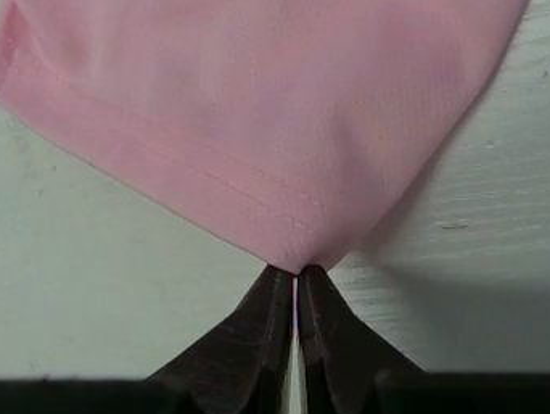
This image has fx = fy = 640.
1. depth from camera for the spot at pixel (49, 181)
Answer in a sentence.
In camera coordinates, the spot at pixel (49, 181) has a depth of 21.0 centimetres.
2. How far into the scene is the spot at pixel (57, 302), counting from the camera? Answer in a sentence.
The range from the camera to the spot at pixel (57, 302) is 21.8 centimetres.
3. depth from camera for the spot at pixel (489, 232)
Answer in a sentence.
The camera sees the spot at pixel (489, 232) at a depth of 14.3 centimetres.
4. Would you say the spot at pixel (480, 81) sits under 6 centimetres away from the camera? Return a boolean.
False
